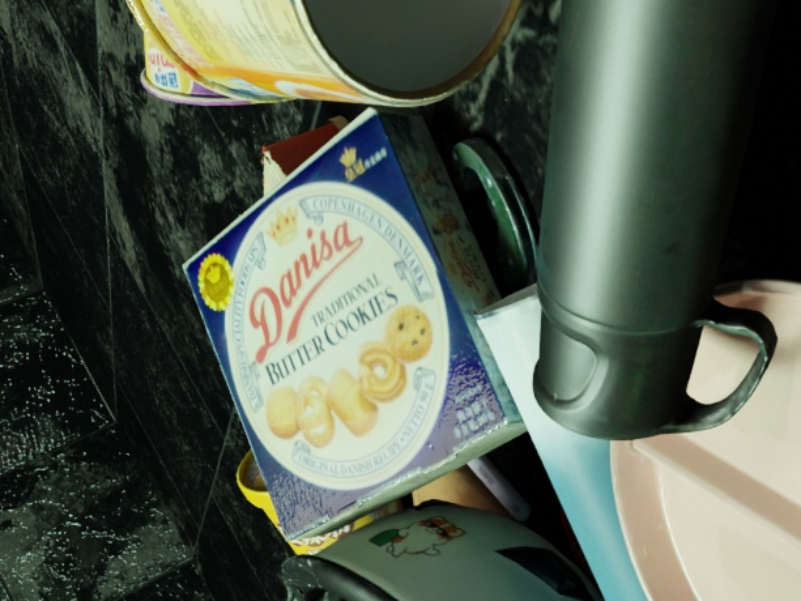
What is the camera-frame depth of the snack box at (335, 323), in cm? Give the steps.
Edge pixels: (301, 164), (428, 483)
Real size across the line of sight: about 18.9 cm
Size in pixels = sqrt((428 - 301)^2 + (483 - 164)^2) = 343 px
Focal length: about 1200 px
Distance from the camera = focal length * real size / size in pixels = 1200 * 18.9 / 343 = 66.1 cm
